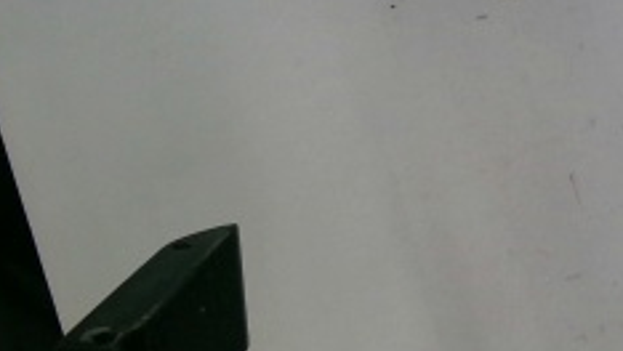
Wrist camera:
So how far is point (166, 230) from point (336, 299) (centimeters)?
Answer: 8 cm
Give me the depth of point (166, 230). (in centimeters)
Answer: 27 cm
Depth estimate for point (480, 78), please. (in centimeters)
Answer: 26 cm
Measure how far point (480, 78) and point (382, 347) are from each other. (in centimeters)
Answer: 13 cm
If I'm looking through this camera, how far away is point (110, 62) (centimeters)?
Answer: 29 cm
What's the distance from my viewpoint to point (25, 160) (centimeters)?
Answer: 29 cm
